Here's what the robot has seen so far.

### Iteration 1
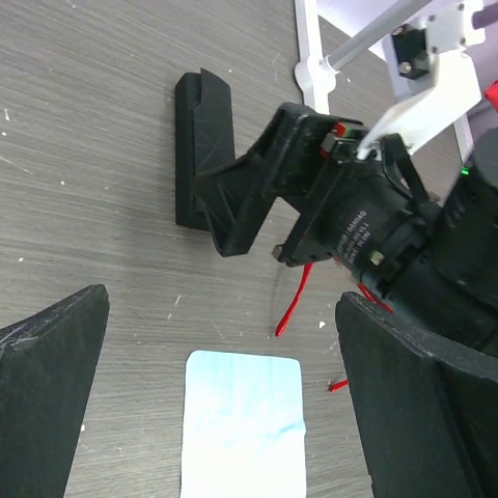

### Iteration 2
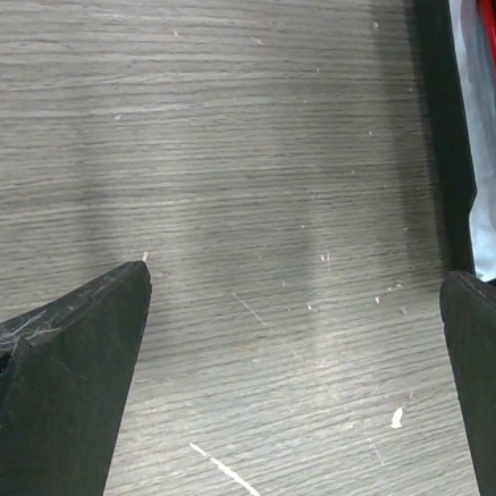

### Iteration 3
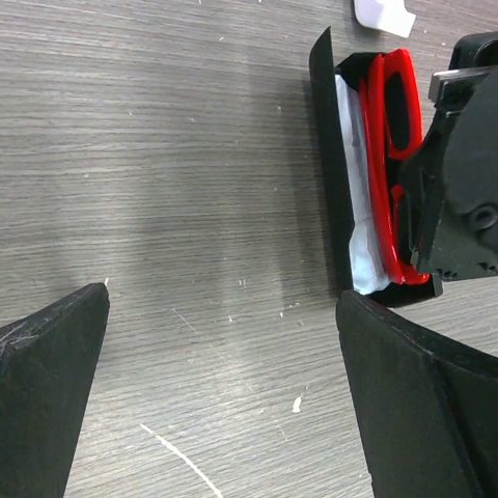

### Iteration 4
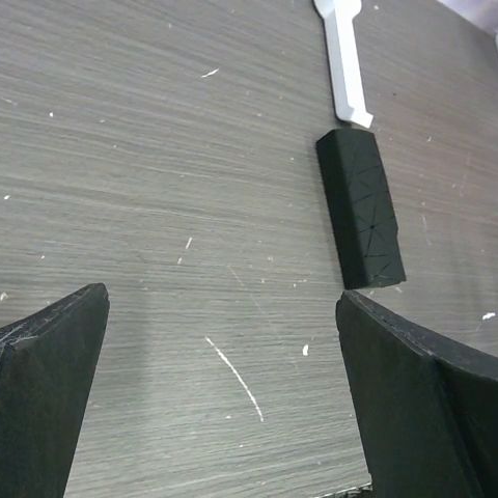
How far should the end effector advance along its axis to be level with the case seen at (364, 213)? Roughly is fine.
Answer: 19cm.
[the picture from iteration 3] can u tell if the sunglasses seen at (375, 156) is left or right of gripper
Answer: Right, judging by the image.
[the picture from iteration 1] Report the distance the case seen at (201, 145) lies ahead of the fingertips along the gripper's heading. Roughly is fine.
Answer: Roughly 24cm.
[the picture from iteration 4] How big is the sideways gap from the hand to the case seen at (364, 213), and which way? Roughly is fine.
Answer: It comes to 13cm right.
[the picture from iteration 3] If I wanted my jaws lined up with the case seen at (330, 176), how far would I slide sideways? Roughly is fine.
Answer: Around 7cm right.
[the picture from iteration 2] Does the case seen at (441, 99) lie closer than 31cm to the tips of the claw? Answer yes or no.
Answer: yes
